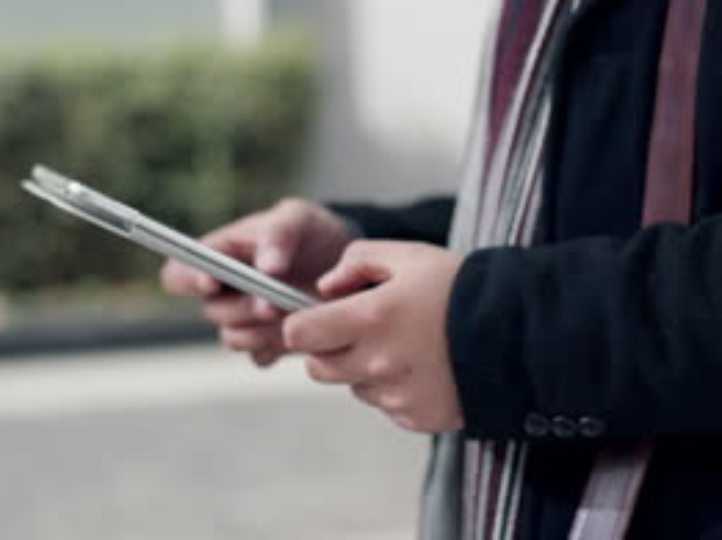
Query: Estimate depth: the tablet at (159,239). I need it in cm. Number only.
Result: 146.5
